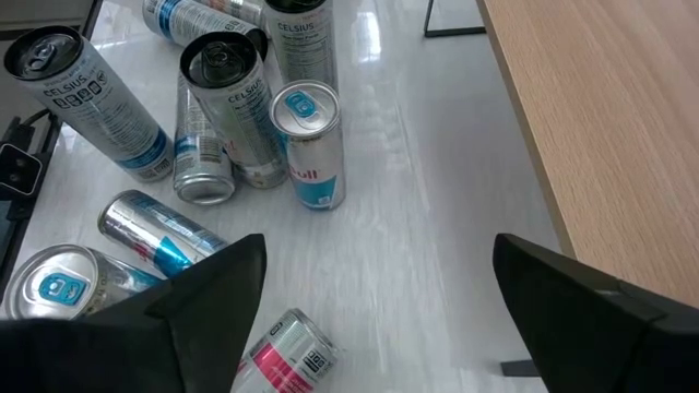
Someone meant to say 'the left one' of the red-marked can located at column 287, row 364 and the blue-labelled can located at column 170, row 241, as the camera sees them, but said 'the right one' by mistake. Which did they intend, the red-marked can located at column 287, row 364 or the blue-labelled can located at column 170, row 241?
the blue-labelled can
If the red-marked can located at column 287, row 364's image x-coordinate (increasing rightward) were mistakenly reported using the blue-labelled can located at column 170, row 241's, would the value be too large or too small?
too small
